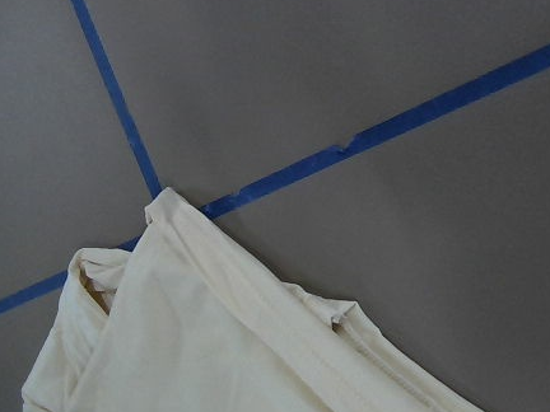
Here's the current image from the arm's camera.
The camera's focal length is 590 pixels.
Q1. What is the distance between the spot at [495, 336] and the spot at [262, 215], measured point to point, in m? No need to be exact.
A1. 0.14 m

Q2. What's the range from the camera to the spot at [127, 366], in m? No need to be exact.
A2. 0.41 m

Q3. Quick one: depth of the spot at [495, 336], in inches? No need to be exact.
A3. 12 in

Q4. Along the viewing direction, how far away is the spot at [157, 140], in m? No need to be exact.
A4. 0.37 m

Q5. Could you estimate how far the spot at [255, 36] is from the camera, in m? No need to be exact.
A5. 0.33 m

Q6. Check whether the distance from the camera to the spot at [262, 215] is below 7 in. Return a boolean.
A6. false

